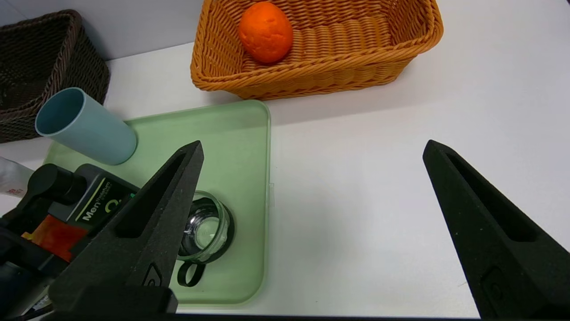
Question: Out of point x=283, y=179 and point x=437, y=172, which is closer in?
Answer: point x=437, y=172

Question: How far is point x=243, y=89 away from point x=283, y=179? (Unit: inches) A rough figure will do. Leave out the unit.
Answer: 5

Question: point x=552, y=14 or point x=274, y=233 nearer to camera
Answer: point x=274, y=233

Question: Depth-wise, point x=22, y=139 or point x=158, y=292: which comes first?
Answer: point x=158, y=292

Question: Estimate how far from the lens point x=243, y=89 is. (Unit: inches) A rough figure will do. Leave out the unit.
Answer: 15

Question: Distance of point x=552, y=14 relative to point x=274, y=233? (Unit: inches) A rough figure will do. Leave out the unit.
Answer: 19

